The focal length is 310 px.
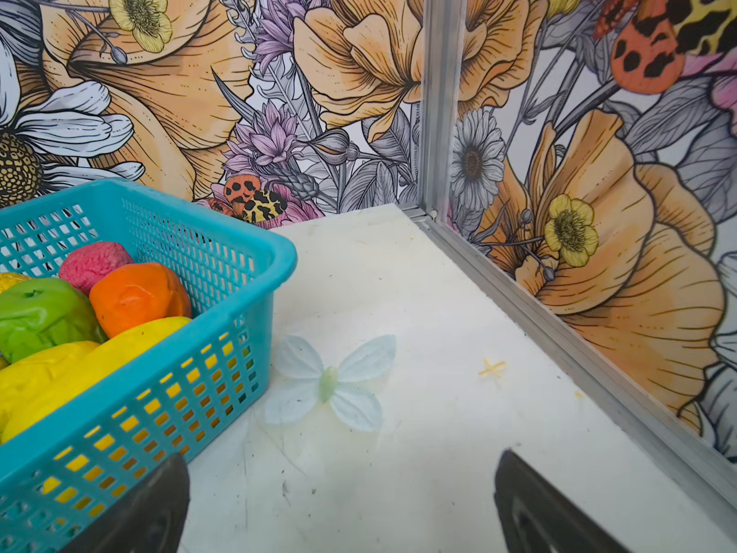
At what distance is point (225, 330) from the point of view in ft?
0.440

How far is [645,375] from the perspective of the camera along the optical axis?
26.8cm

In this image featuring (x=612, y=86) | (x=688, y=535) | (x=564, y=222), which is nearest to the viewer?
(x=688, y=535)

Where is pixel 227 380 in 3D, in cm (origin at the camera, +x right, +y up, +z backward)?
(-8.5, -5.9, -17.6)

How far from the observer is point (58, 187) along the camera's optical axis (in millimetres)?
371

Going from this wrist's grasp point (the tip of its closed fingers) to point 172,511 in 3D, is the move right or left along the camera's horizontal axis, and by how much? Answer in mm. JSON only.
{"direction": "left", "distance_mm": 43}

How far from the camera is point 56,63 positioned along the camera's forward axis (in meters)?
0.321

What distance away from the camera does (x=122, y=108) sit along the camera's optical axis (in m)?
0.357

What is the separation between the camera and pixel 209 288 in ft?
0.840

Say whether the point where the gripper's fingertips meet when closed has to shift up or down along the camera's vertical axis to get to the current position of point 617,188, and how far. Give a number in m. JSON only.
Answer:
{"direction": "up", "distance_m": 0.119}

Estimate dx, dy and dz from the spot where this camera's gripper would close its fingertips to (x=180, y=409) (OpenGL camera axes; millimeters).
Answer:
(-91, -11, -62)

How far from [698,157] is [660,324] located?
110 mm

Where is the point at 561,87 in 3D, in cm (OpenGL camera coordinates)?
(16.6, 15.4, -29.6)

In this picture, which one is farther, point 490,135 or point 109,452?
point 490,135

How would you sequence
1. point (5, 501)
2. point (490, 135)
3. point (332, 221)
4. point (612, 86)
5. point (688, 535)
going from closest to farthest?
point (5, 501) → point (688, 535) → point (612, 86) → point (490, 135) → point (332, 221)

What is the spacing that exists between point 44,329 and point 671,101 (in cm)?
46.9

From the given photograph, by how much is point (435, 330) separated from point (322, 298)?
0.116 meters

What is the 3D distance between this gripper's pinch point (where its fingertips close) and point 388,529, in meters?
0.099

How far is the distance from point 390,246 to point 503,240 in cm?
14.2

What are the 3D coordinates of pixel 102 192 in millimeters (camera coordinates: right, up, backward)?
(-307, 91, -335)

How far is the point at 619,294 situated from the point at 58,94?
60.2 centimetres

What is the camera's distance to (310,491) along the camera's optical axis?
6.82 inches

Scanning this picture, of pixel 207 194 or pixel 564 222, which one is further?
pixel 207 194

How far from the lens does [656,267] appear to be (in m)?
0.249

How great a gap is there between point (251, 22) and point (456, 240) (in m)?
0.364

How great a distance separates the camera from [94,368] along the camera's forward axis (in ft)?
0.613

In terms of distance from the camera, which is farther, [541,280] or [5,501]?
[541,280]
